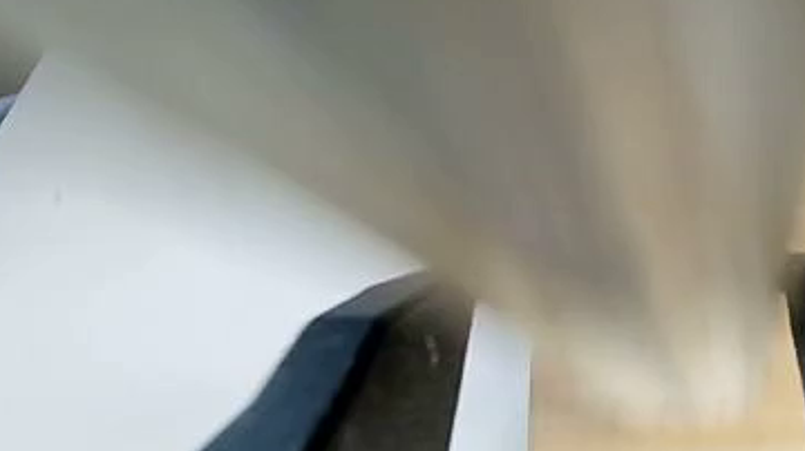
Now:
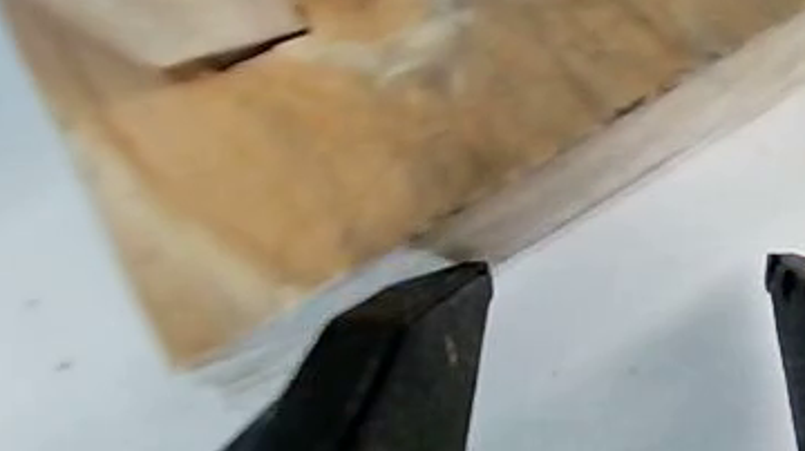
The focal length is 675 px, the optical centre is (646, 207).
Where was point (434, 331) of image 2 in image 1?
on the gripper
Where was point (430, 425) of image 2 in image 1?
on the gripper
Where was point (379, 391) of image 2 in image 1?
on the gripper
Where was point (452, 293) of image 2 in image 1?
on the gripper
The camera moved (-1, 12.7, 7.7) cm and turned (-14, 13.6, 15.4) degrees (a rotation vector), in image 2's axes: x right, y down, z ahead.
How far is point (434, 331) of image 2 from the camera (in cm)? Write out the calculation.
Match in image 1: it moves with the camera, so can't triangulate
Estimated depth ≈ 7.9 cm
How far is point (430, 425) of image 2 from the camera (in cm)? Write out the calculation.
Match in image 1: it moves with the camera, so can't triangulate
Estimated depth ≈ 7.5 cm
